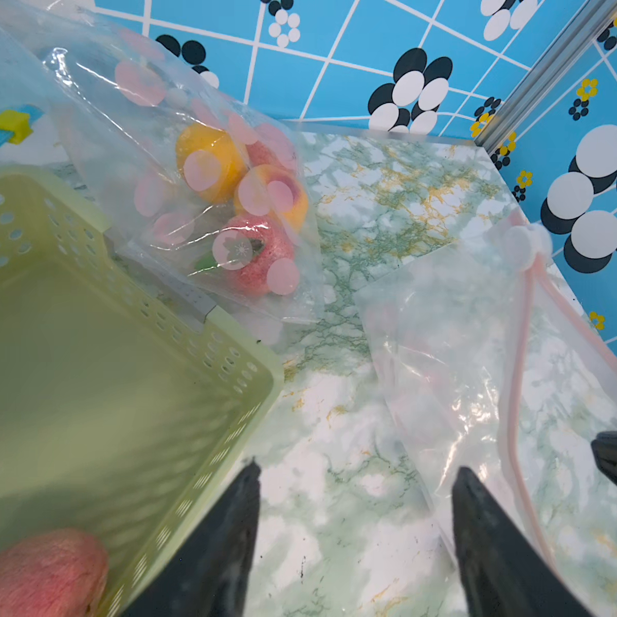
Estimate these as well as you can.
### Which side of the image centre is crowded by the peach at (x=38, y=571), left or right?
left

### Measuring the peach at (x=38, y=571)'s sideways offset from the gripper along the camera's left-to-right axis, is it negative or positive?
negative

